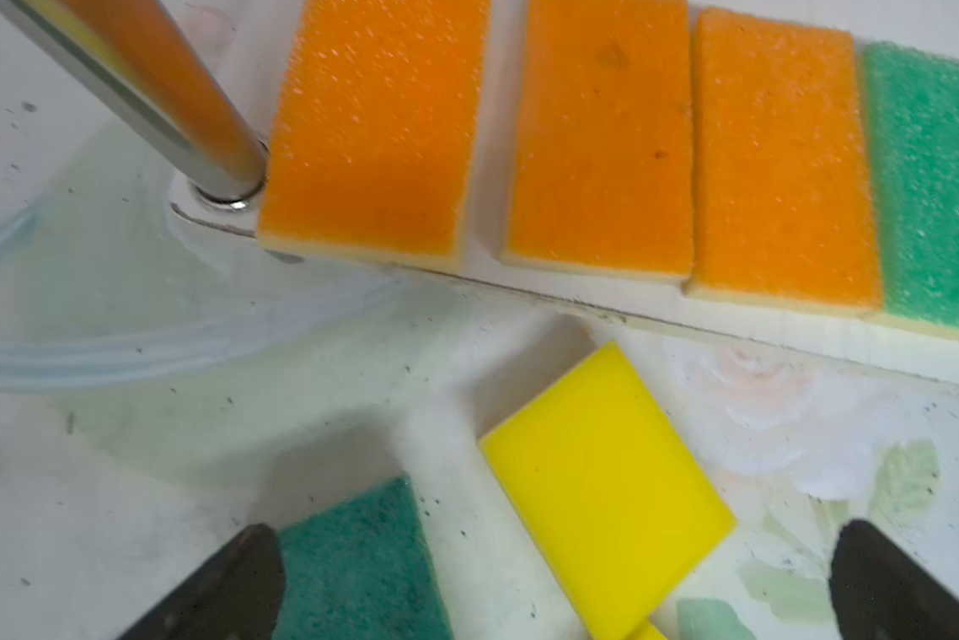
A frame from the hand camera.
- Someone told to hand over the right one of the yellow foam sponge at x=622, y=512 and the orange sponge at x=381, y=83, as seen in this photo, gives the yellow foam sponge at x=622, y=512. Was that wrong?
- No
- Claim one: the yellow foam sponge at x=622, y=512 sits left of the orange sponge at x=381, y=83. Claim two: the yellow foam sponge at x=622, y=512 sits right of the orange sponge at x=381, y=83. Which claim is false, the first claim or the second claim?
- The first claim
